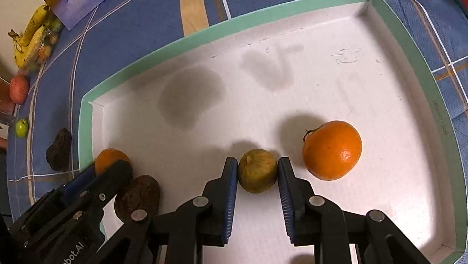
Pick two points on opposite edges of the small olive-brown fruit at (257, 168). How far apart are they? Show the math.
Real span ≈ 2.6 cm
Opposite edges: (257, 148), (257, 193)
Apparent span = 193 − 148 = 45 px
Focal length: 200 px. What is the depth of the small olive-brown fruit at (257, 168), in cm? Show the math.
Distance = focal length × real span / apparent span = 200 × 2.6 / 45 = 11.6 cm
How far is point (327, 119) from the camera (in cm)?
13.2
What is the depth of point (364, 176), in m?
0.117
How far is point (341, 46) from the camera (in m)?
0.145
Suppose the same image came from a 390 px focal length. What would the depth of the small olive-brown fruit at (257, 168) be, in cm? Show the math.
Distance = focal length × real span / apparent span = 390 × 2.6 / 45 = 22.5 cm
